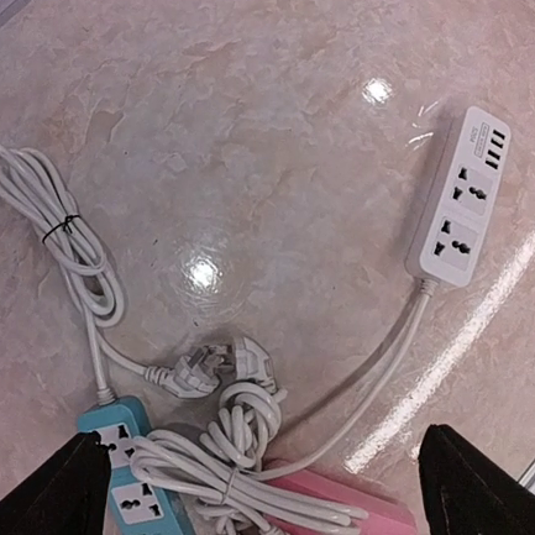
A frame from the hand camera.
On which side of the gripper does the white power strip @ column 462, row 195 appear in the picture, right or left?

right

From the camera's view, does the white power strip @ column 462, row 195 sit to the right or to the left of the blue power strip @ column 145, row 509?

right

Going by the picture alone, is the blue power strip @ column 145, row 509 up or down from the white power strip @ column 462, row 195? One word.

down

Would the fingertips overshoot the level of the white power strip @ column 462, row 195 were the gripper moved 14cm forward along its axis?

No

